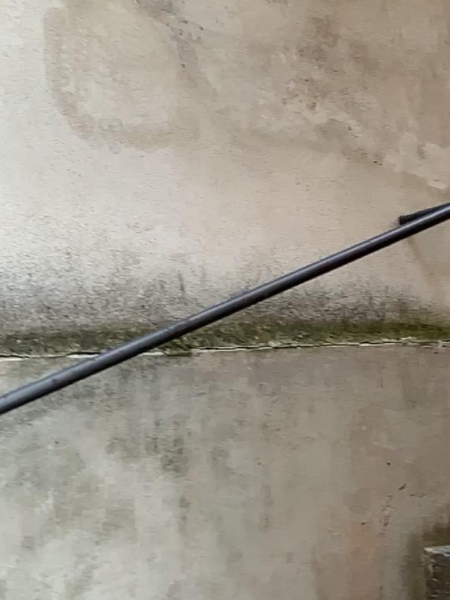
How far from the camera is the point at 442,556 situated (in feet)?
7.66

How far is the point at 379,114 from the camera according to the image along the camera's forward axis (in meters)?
2.58

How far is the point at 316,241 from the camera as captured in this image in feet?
7.89

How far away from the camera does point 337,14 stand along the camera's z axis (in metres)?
2.57

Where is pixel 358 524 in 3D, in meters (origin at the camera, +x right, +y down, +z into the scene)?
(0.27, 0.46, 2.33)

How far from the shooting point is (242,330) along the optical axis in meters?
2.22

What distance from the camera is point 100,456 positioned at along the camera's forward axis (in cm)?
203

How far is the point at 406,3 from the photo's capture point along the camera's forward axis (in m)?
2.69

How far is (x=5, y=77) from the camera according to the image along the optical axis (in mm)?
2090

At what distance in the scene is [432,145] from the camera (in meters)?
2.64

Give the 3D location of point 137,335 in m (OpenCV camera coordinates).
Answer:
(-0.16, 0.07, 2.09)

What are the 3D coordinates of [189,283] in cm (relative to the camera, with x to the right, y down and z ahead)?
(-7, -3, 223)
